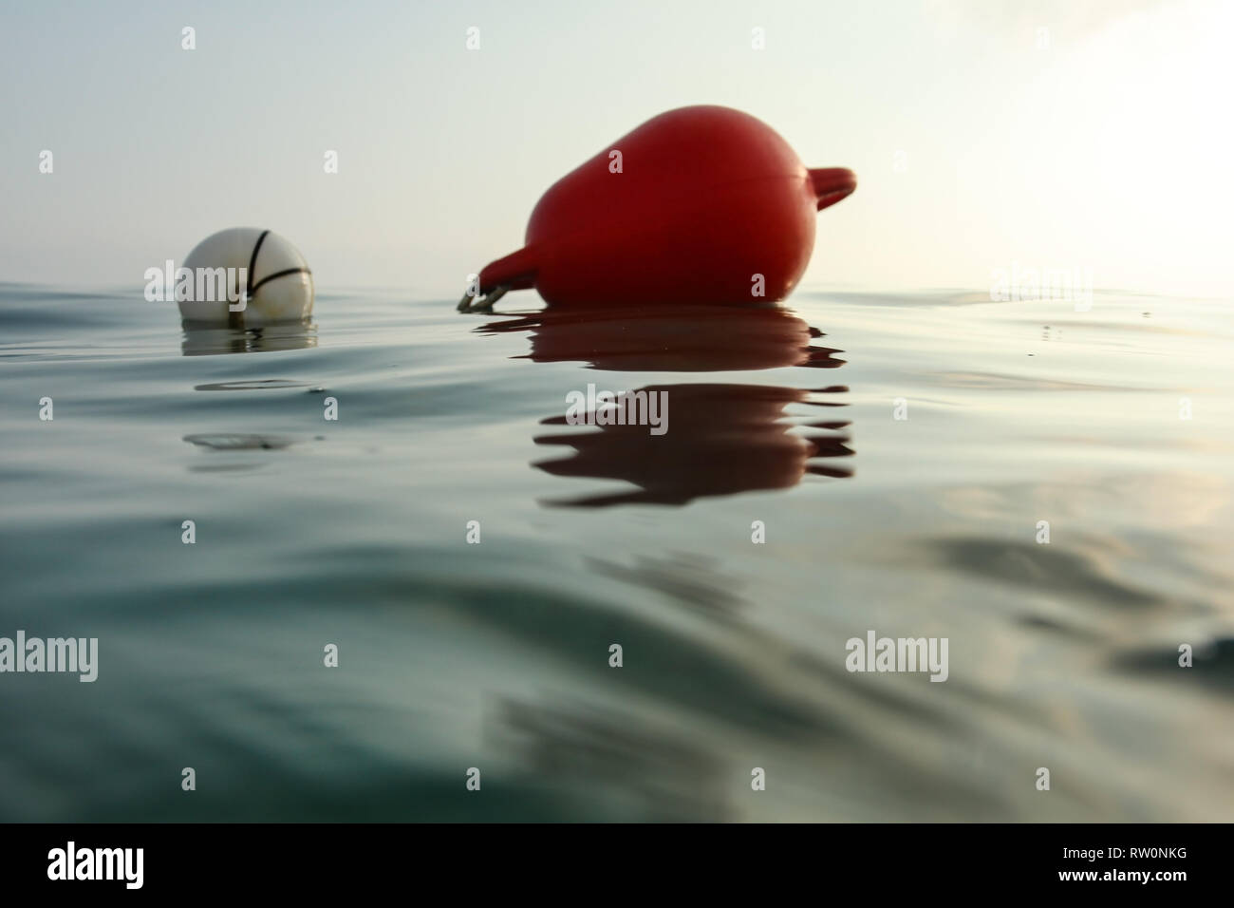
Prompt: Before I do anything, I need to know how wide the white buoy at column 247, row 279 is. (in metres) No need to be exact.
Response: 0.25 metres

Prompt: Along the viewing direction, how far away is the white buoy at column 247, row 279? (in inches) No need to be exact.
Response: 122 inches

